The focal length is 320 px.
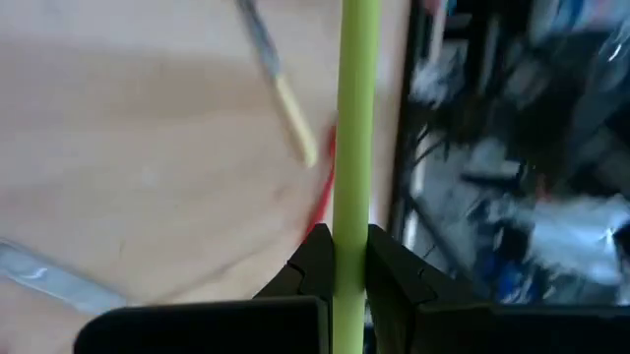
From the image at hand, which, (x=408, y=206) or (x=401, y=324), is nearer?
(x=401, y=324)

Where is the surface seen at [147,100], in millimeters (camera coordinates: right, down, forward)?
(-114, -53, 212)

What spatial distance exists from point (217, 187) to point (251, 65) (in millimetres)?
110

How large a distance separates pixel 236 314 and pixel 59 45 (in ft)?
0.68

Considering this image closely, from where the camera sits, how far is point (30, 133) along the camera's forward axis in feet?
0.55

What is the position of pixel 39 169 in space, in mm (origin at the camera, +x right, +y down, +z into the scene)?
(-152, -6, 173)

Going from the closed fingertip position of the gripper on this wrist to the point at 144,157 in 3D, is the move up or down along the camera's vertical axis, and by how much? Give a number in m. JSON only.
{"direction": "up", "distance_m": 0.035}

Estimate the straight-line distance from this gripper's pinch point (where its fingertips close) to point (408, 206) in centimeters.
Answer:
50.3

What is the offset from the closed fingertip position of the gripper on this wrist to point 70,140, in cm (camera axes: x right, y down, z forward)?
(-15.2, -4.2, 7.2)

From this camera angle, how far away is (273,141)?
318mm

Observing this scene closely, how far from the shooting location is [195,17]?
0.747ft

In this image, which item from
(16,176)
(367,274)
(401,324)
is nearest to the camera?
(401,324)

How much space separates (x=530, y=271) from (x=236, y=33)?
186.87 inches

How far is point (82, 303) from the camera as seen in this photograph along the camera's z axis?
20.1 centimetres

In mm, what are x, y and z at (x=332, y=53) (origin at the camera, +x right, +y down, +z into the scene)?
(17, -146, 366)

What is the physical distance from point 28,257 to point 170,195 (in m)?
0.09

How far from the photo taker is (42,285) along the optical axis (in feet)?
0.60

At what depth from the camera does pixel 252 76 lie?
281 mm

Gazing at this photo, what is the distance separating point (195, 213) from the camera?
261mm

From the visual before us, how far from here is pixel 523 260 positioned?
392.2 cm

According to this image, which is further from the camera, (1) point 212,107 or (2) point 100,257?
(1) point 212,107

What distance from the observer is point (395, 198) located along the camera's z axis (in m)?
0.59

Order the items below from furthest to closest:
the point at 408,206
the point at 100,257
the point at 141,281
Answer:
1. the point at 408,206
2. the point at 141,281
3. the point at 100,257

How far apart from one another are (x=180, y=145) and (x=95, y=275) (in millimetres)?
104

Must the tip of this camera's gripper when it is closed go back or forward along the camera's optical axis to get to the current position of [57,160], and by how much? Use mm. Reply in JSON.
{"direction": "forward", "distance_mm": 69}

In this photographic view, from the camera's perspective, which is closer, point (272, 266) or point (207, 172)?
point (207, 172)

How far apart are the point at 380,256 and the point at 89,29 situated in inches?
8.06
